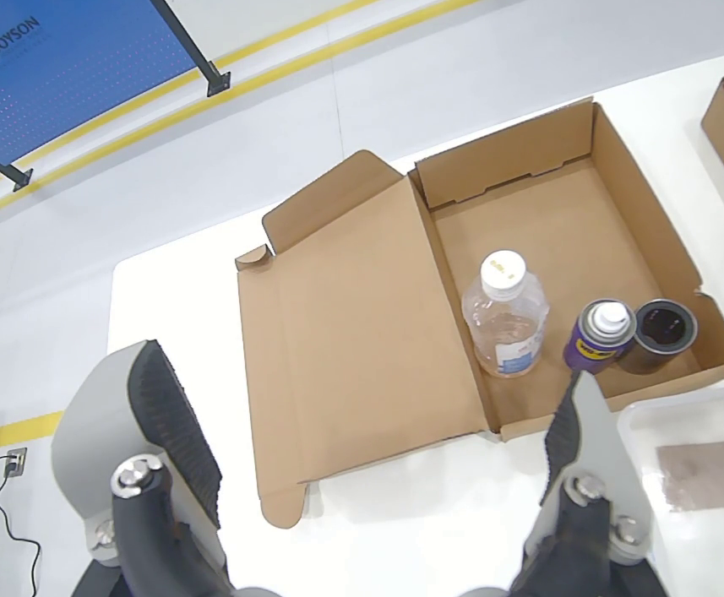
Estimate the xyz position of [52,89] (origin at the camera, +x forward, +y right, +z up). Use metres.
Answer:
(2.264, -1.629, 1.102)

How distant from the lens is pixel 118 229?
6.827 feet

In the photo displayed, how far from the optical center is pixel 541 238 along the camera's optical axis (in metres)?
0.472

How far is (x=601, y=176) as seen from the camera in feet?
1.568

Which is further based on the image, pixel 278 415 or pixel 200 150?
pixel 200 150

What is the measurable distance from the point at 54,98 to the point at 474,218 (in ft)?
8.927

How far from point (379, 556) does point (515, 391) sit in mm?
224

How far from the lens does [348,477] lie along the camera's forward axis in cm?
42.9

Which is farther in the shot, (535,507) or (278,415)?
(278,415)

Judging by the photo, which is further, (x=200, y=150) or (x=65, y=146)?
(x=65, y=146)

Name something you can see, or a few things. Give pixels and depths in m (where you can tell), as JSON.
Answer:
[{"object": "purple spray can", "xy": [596, 335], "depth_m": 0.316}, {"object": "black cylinder", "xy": [666, 335], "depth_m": 0.334}, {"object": "clear bottle", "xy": [506, 315]}]

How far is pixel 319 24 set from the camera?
88.70 inches

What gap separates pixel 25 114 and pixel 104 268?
1156 mm

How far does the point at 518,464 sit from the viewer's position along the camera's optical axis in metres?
0.381

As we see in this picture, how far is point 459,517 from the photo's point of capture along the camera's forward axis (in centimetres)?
37.6

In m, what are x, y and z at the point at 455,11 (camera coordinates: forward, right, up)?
(1.968, 0.429, 1.307)

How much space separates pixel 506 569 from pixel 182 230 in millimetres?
1914

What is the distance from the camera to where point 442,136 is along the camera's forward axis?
165.8 centimetres
